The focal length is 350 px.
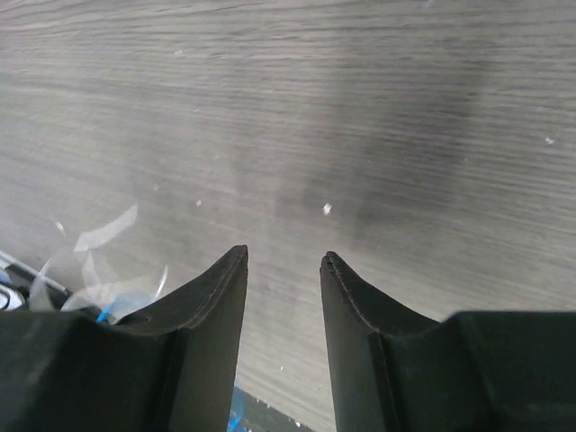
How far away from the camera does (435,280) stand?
0.473 ft

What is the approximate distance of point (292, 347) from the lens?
219mm

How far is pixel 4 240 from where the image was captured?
1.398ft

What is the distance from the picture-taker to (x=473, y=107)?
0.108 meters

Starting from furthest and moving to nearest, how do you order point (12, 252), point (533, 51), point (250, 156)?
point (12, 252) → point (250, 156) → point (533, 51)

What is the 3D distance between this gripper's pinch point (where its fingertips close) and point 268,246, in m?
0.037

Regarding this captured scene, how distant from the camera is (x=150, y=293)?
0.936 ft

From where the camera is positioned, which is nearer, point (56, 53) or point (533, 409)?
point (533, 409)

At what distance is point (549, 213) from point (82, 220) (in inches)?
12.11

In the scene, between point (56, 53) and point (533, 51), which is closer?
point (533, 51)

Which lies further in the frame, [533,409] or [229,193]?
[229,193]

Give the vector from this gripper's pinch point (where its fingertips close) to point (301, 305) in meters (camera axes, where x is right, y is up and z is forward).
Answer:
(0.010, -0.032, 0.045)

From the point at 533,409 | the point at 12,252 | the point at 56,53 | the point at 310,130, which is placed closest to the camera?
the point at 533,409

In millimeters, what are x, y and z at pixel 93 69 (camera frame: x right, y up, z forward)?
(-107, 80, 191)

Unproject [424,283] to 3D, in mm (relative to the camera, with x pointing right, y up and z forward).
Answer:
(57, -28, 147)

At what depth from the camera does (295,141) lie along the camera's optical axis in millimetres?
147

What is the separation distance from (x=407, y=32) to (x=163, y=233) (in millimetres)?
186

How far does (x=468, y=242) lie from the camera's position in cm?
12.9

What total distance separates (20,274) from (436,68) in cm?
51.8

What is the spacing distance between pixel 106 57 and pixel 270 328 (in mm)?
179

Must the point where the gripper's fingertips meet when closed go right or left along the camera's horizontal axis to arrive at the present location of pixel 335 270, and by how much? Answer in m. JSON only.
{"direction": "right", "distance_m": 0.018}

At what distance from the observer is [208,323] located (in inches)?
3.18

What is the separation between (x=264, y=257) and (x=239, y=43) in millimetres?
106

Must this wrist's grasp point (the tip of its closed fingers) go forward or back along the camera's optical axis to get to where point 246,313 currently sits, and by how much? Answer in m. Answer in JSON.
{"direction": "forward", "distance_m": 0.077}

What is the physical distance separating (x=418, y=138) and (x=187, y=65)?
0.105 metres

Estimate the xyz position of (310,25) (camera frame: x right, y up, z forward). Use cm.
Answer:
(0.7, 6.6, 12.2)

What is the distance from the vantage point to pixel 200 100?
0.533 ft
